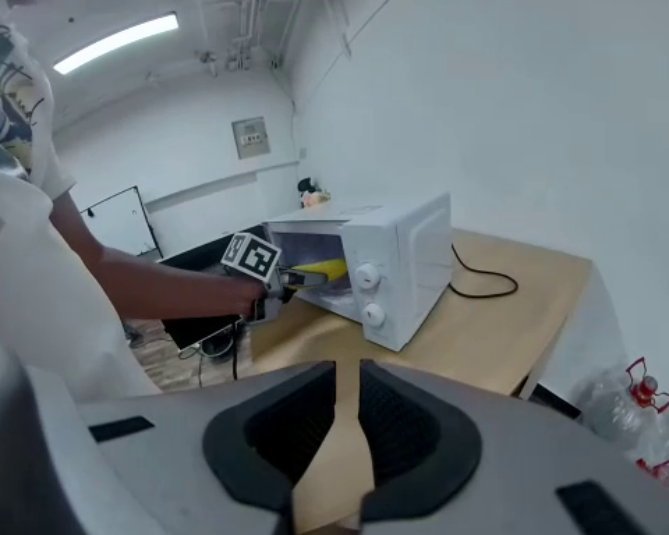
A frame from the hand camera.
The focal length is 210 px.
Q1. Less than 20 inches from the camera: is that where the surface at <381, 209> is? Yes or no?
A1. Yes.

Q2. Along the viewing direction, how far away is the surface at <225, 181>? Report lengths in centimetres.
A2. 267.5 centimetres.

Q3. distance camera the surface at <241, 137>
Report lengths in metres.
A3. 2.557 metres.

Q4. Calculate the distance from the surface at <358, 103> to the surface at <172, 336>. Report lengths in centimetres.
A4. 174.7 centimetres.

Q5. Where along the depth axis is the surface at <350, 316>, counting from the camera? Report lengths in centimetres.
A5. 48.4 centimetres.

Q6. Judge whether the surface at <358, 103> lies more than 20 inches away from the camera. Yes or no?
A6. Yes.

